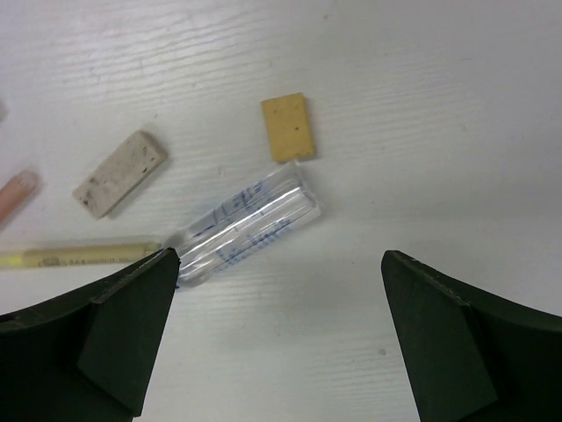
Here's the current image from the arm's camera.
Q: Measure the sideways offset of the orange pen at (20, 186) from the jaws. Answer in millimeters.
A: I'd say 148 millimeters to the left.
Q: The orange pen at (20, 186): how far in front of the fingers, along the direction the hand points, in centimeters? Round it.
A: Something like 6 centimeters.
